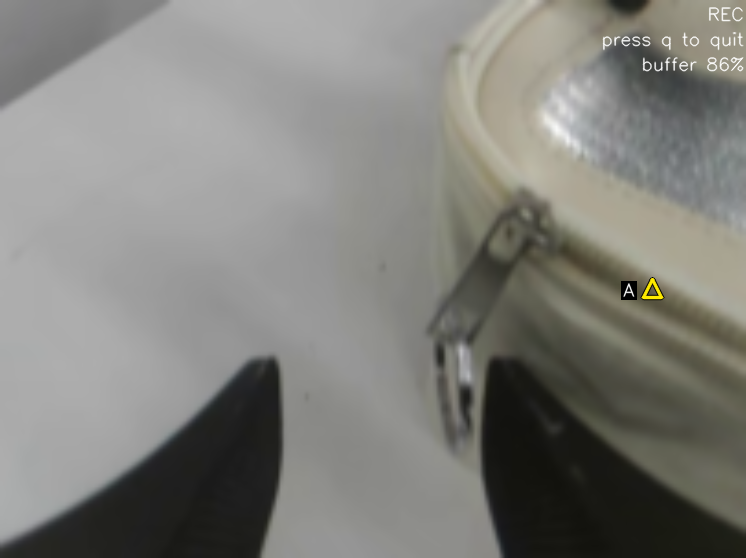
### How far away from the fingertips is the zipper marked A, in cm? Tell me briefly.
The zipper marked A is located 5.5 centimeters from the end effector's fingertips.

